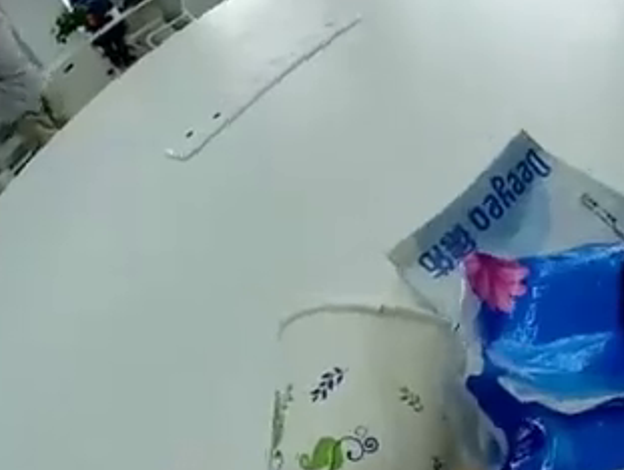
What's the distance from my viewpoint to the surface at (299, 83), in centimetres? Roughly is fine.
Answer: 41 cm.
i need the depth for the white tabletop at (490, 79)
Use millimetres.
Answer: 299 mm.
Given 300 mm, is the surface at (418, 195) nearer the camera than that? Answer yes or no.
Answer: Yes.
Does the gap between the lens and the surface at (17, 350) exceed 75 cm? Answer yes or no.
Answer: No.
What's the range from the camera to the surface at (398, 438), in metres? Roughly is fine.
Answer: 0.10 m.
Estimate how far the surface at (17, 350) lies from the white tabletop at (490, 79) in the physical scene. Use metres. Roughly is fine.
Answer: 0.47 m.
